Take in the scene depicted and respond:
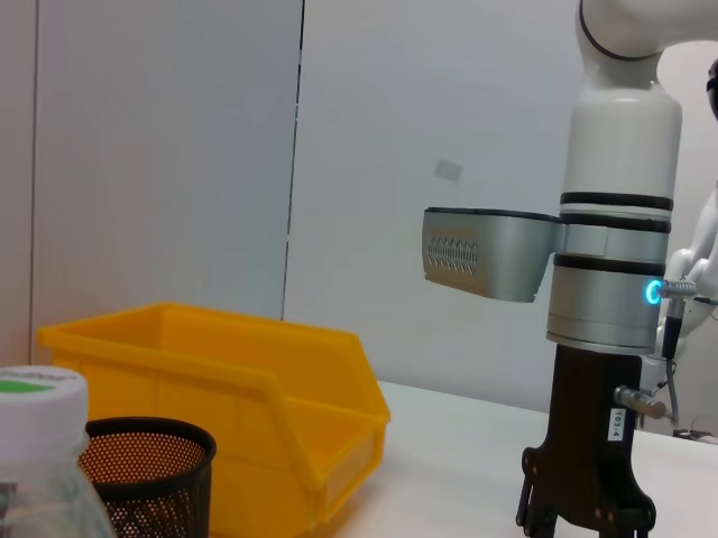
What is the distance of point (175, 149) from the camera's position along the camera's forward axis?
0.632 metres

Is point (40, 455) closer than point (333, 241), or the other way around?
point (40, 455)

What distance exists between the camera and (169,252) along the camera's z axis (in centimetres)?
64.3

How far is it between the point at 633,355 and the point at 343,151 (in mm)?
518

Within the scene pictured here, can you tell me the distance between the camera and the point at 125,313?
0.546m

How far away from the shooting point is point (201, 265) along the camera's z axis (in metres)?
0.695

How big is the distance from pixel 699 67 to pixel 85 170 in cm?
223.6

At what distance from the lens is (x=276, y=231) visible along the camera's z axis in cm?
84.2

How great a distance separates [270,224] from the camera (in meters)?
0.824

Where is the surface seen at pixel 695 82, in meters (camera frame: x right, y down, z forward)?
(1.115, -0.618, 2.240)

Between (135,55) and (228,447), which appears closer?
(228,447)

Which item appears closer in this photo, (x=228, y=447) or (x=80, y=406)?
(x=80, y=406)

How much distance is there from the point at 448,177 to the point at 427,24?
0.176 m

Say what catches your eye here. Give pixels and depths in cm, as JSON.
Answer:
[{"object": "bottle cap", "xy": [39, 392], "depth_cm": 17.1}]

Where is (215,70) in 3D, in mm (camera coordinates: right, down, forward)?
(-133, -199, 676)

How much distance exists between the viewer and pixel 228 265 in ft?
2.435

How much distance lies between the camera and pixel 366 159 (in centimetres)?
82.8

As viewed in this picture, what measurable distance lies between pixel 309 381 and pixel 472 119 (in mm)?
394
